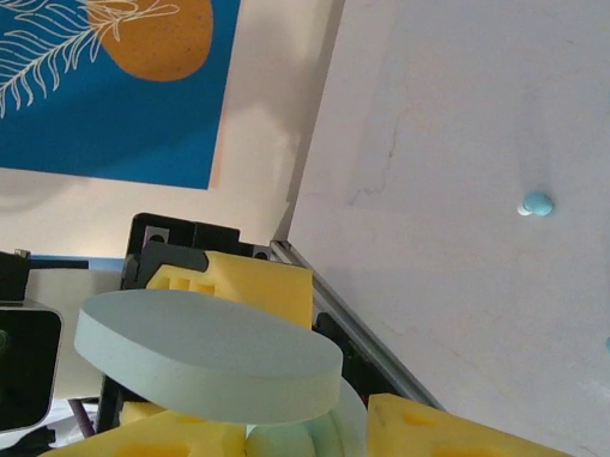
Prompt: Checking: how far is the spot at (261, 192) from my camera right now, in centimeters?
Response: About 77.4 cm.

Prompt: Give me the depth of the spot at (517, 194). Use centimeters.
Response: Around 38.2 cm.

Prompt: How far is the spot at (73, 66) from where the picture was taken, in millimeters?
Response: The depth is 599 mm.

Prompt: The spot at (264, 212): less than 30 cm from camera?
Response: no

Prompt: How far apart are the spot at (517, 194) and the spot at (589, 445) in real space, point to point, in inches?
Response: About 7.5 in, straight-line.

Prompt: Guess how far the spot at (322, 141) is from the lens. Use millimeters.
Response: 680 mm from the camera.

